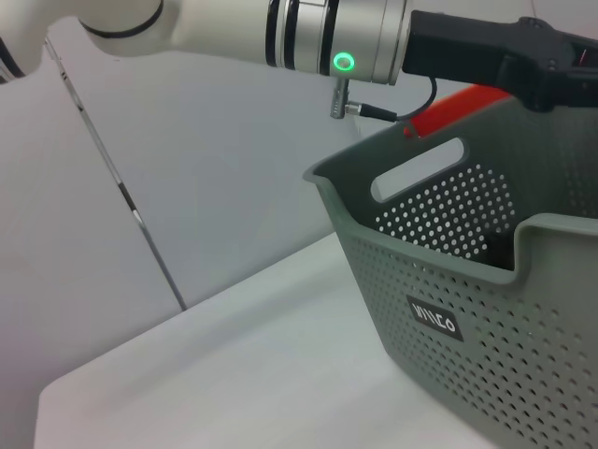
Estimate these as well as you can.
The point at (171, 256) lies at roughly 87.3 centimetres from the camera.
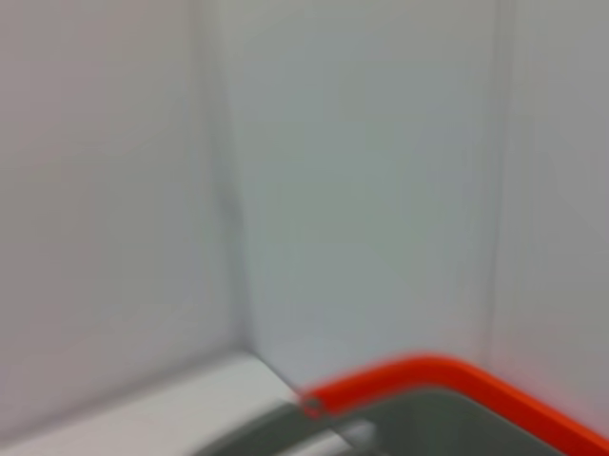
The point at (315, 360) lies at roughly 72.7 centimetres from the camera.
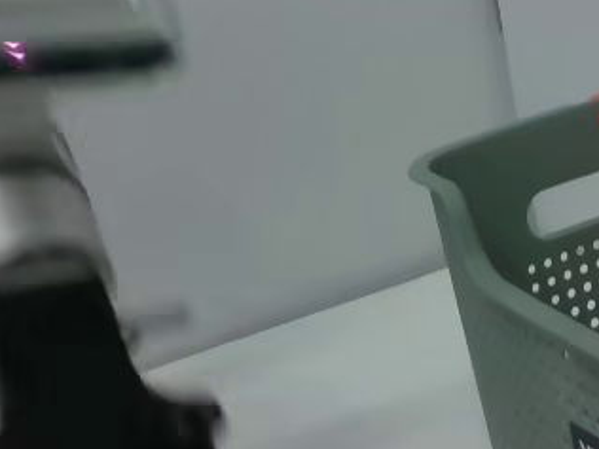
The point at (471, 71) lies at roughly 95.7 centimetres from the camera.
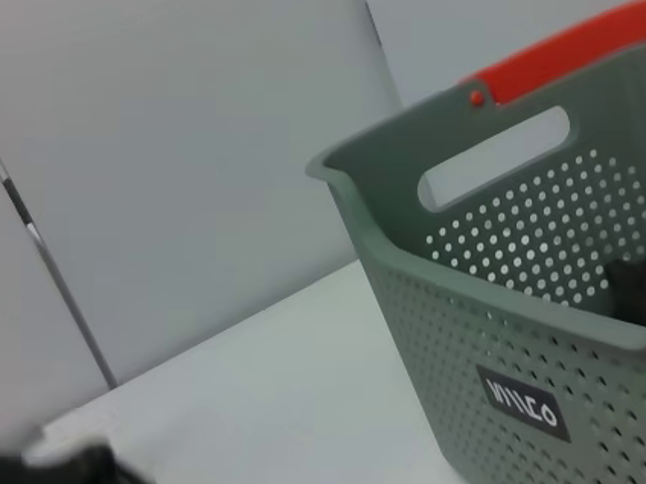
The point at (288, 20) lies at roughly 87.6 centimetres from the camera.
